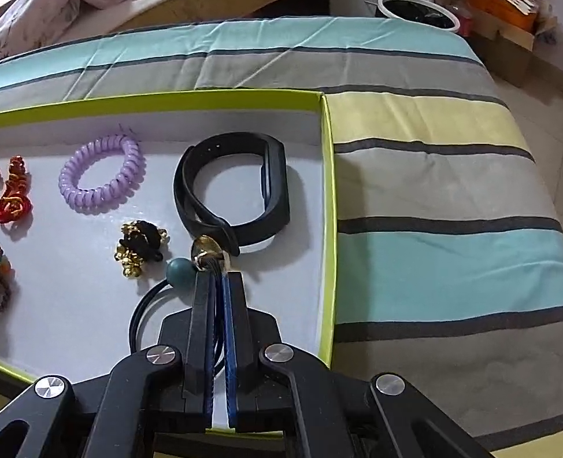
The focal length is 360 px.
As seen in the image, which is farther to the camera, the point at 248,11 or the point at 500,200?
the point at 248,11

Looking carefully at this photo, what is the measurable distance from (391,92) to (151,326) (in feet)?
0.64

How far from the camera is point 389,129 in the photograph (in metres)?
0.20

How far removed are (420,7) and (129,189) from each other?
3.474 feet

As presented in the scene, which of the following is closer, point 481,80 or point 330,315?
point 330,315

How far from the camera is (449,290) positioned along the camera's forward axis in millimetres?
143

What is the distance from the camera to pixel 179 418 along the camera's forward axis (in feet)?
0.22

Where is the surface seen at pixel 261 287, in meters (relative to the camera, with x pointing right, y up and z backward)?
(-0.008, -0.024, -0.148)

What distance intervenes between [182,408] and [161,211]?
0.389ft

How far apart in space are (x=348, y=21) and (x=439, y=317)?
0.808 ft

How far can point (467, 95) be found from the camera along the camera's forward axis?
0.21 meters

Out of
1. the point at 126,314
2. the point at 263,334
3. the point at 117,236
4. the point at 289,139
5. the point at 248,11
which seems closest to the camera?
the point at 263,334

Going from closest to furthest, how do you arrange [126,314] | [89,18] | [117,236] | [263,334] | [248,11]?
[263,334]
[126,314]
[117,236]
[89,18]
[248,11]

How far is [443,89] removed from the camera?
217mm

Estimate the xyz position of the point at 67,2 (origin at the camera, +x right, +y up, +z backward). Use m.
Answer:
(-0.432, 0.478, -0.534)

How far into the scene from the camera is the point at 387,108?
206mm

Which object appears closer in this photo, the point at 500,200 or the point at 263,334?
the point at 263,334

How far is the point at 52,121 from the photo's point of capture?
18.7 centimetres

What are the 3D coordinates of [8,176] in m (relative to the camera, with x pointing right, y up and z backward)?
(-0.184, 0.032, -0.188)

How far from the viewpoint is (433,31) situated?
0.26m

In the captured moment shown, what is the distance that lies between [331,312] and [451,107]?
0.570ft

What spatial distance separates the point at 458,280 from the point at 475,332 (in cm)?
2.5

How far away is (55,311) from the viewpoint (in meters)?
0.14
